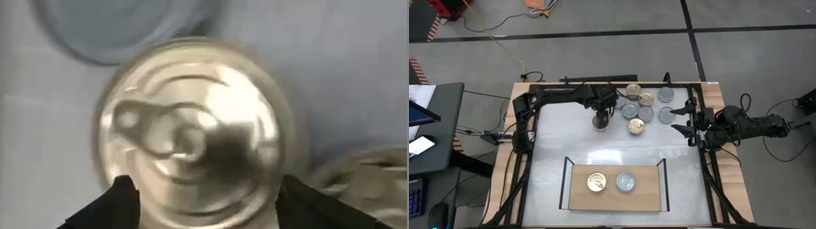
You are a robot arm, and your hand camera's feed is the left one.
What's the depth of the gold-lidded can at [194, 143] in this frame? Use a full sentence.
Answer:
From where the picture was taken, the gold-lidded can at [194, 143] is about 5.0 in away.
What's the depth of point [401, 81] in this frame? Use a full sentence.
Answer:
From where the picture was taken, point [401, 81] is about 6.1 in away.
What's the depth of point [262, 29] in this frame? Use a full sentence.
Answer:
From where the picture was taken, point [262, 29] is about 6.6 in away.
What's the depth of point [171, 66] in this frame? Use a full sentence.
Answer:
From where the picture was taken, point [171, 66] is about 5.1 in away.
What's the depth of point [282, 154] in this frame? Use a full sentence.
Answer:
From where the picture was taken, point [282, 154] is about 4.8 in away.
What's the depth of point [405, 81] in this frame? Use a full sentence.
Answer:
From where the picture was taken, point [405, 81] is about 6.1 in away.
